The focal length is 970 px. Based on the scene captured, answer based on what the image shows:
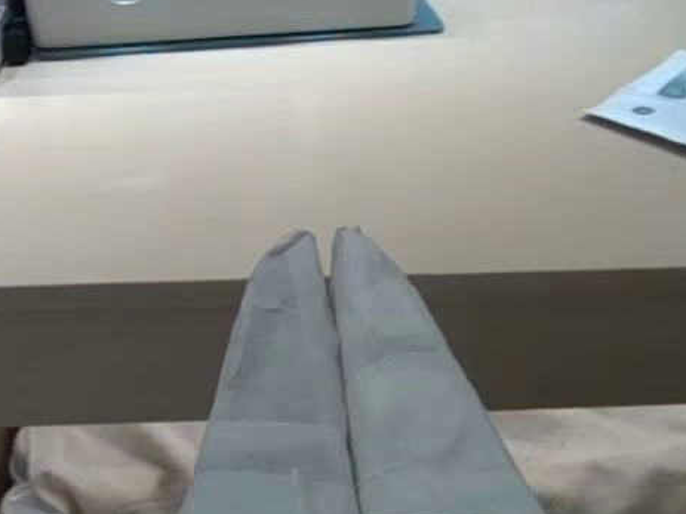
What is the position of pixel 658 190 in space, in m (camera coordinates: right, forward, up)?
(0.171, 0.556, 0.036)

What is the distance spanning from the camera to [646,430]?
81.9 centimetres

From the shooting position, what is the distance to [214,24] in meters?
0.695

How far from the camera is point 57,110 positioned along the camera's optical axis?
0.615 meters

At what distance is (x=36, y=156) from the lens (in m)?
0.567

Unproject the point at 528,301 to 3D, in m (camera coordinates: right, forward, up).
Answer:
(0.091, 0.498, -0.023)

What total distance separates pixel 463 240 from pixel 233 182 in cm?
13.4

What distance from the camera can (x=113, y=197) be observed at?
1.744ft

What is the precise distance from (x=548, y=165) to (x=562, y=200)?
0.124 ft

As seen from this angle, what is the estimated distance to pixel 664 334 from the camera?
520mm

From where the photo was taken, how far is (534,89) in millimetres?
656

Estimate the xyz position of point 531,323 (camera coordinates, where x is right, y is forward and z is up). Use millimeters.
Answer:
(94, 506, -35)

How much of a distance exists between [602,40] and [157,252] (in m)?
0.399

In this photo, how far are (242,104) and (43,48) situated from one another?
6.52 inches

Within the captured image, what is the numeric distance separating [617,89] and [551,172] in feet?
0.408

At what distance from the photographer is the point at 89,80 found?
25.73 inches

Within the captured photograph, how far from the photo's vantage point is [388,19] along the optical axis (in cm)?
72.2
